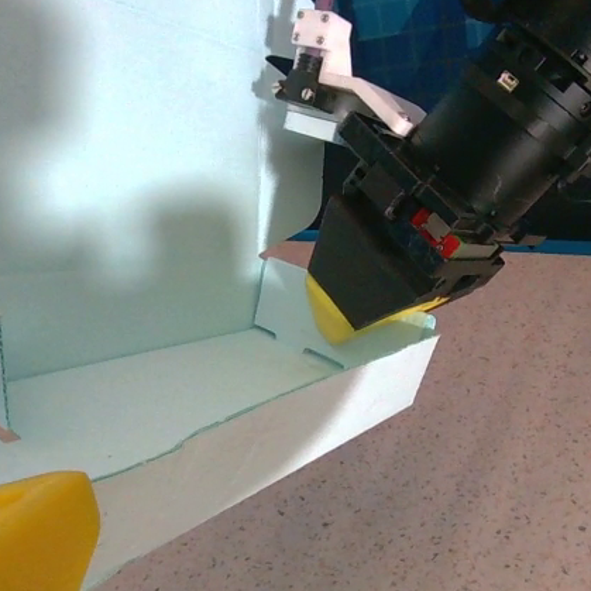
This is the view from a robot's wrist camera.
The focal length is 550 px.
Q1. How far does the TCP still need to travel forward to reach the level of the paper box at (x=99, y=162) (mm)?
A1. Approximately 143 mm.

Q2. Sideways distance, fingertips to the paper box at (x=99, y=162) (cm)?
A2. Left 9.9 cm.

